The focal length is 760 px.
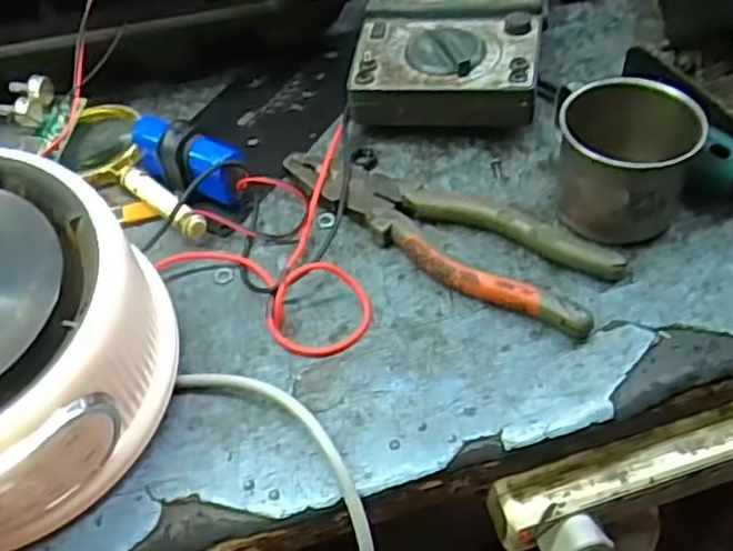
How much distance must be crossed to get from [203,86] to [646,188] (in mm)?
307

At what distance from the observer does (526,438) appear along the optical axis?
0.34 m

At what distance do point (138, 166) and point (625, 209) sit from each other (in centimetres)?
27.9

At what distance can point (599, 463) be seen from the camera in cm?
36.1

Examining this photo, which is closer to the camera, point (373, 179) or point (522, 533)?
point (522, 533)

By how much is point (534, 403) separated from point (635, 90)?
0.559 feet

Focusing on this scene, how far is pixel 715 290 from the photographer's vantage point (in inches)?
14.99

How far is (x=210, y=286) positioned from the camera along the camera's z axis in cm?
41.1

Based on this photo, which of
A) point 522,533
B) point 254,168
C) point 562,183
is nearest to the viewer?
point 522,533

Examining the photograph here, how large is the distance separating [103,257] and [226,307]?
9.7 centimetres

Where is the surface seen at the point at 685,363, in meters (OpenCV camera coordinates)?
(0.148, 0.041, 0.355)

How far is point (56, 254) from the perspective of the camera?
0.32 m

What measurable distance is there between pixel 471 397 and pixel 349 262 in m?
0.10

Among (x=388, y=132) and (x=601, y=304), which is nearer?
(x=601, y=304)

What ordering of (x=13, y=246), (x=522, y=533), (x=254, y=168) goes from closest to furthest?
1. (x=13, y=246)
2. (x=522, y=533)
3. (x=254, y=168)

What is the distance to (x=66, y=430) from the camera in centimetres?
29.0

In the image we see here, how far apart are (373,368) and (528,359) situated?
74 millimetres

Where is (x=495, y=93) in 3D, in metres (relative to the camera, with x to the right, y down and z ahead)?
(0.073, -0.103, 0.434)

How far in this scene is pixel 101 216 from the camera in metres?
0.33

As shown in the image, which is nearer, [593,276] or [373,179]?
[593,276]

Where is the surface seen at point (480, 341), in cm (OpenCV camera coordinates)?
(5.6, 3.2, 37.4)

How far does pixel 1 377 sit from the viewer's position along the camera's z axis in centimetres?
28.8

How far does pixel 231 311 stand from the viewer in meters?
0.40
